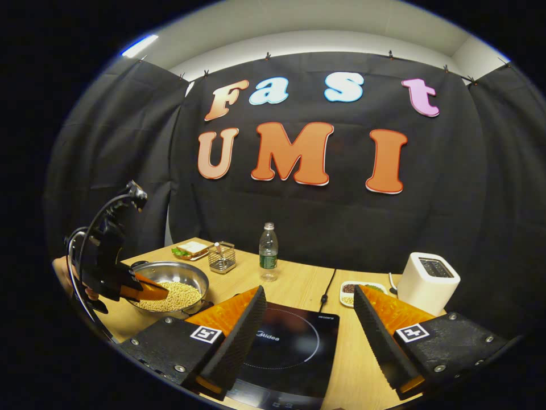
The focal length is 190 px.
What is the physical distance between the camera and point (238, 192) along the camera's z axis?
87.0 centimetres

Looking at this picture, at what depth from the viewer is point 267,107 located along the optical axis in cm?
76.2

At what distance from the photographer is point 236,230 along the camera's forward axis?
0.901 metres

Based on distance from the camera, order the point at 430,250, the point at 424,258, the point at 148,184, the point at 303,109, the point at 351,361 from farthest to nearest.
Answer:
the point at 148,184 > the point at 303,109 > the point at 430,250 > the point at 424,258 > the point at 351,361

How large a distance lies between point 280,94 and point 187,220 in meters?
0.887

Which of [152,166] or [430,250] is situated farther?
[152,166]

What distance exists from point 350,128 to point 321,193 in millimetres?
318

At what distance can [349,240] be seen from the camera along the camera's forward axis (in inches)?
26.46

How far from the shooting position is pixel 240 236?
0.894 metres

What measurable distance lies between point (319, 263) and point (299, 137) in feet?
1.960

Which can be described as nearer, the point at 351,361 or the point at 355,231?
the point at 351,361

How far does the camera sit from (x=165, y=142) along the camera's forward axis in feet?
3.172

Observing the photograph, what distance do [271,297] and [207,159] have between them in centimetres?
78.8

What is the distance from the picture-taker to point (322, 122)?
672 mm

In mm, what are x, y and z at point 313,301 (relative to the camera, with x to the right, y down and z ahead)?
(103, 302, 448)

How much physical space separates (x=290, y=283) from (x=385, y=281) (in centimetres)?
34.9

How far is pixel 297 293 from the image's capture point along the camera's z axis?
499mm

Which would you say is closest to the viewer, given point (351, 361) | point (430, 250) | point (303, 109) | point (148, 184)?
point (351, 361)

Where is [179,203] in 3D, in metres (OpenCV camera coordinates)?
(-0.569, -0.028, 1.034)

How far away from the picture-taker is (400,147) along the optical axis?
1.831 ft

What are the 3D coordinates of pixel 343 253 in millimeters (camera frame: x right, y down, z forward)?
(279, 215, 685)

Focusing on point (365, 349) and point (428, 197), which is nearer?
point (365, 349)

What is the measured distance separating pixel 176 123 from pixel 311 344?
1.374 metres
